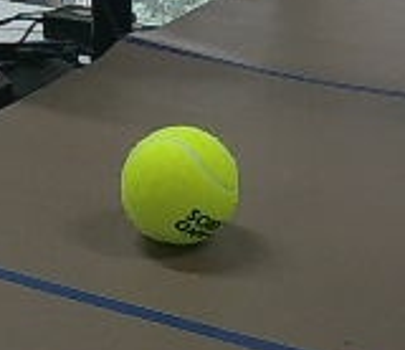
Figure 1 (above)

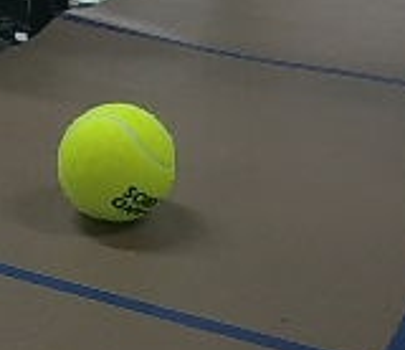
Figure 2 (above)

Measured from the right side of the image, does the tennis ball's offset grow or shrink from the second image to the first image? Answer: Shrink
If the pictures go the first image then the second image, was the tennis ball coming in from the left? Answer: No
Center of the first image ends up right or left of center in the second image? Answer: Left
